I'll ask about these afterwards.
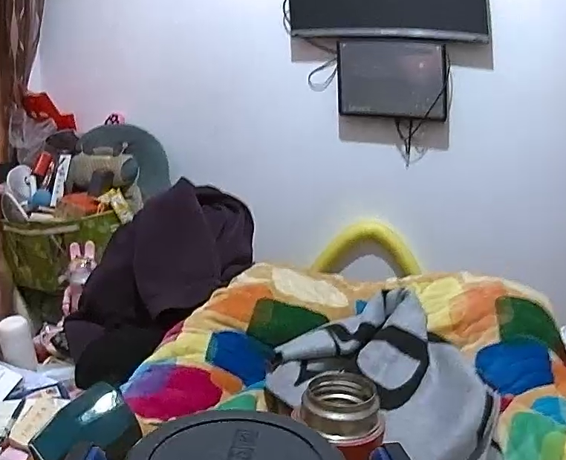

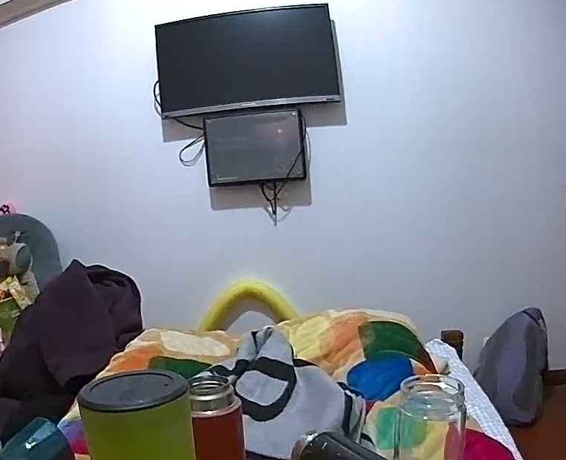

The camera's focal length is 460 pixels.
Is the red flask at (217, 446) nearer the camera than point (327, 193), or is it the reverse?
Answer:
The red flask at (217, 446)
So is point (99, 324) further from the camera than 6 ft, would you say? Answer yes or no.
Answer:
No
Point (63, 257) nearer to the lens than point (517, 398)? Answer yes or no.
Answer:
No
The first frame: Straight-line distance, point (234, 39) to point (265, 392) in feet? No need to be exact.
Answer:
5 ft
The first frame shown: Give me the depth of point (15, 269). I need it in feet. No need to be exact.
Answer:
6 ft
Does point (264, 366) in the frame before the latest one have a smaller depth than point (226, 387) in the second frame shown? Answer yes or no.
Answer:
No
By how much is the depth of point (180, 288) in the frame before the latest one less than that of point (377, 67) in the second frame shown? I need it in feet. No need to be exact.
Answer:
3 ft
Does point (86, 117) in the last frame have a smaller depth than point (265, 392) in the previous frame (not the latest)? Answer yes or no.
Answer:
No
